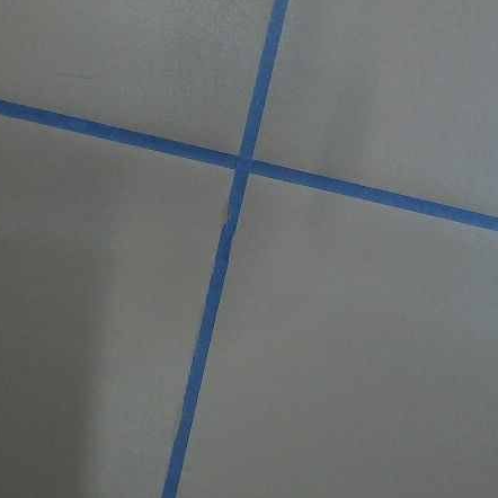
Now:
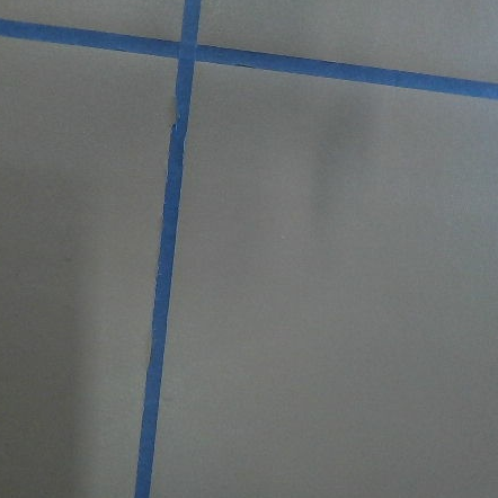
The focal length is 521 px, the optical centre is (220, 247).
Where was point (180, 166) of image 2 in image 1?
[226, 261]
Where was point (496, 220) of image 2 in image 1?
[495, 337]
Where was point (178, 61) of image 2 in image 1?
[234, 172]
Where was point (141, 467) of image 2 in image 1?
out of view
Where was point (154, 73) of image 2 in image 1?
[213, 180]
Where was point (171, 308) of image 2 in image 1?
[203, 386]
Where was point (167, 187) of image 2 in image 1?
[212, 279]
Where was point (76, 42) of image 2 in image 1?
[149, 146]
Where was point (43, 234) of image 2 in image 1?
[98, 309]
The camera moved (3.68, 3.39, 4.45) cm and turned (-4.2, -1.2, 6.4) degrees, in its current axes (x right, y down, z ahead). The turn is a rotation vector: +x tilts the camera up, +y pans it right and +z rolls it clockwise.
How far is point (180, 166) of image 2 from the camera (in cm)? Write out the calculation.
Match in image 1: (226, 261)
Lens distortion: small
Without the rotation = (226, 261) rotated by (4.2, 1.2, -6.4) degrees = (236, 221)
Shift in x = 236 - 180 = 56 px
Pixels from centre = 236 - 220 = 16 px
Depth = (focal length * move right - pixels from centre * move ahead) / shift = (521 * 3.68 - 16 * 4.45) / 56 = (1917.28 - 71.2) / 56 = 1846.08 / 56 = 33.0 cm
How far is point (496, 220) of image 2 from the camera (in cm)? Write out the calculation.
Match in image 1: (495, 337)
Lens distortion: small
Without the rotation = (495, 337) rotated by (4.2, 1.2, -6.4) degrees = (513, 267)
Shift in y = 267 - 220 = 47 px
Pixels from centre = 267 - 247 = 20 px
Depth = (focal length * move down - pixels from centre * move ahead) / shift = (521 * 3.39 - 20 * 4.45) / 47 = (1766.19 - 89) / 47 = 1677.19 / 47 = 35.7 cm
